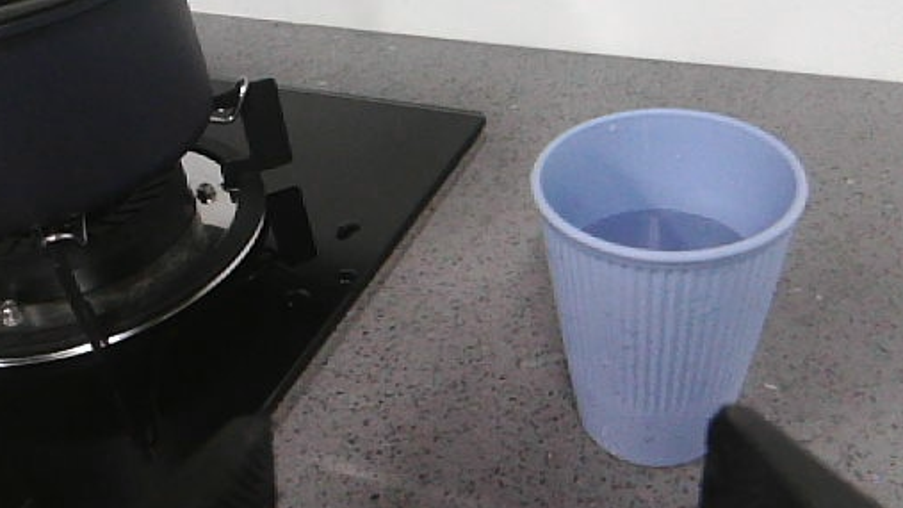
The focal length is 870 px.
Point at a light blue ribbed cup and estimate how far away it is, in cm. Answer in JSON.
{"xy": [670, 282], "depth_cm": 24.4}
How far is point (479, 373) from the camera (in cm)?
35.4
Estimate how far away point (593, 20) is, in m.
0.57
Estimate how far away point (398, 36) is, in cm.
61.5
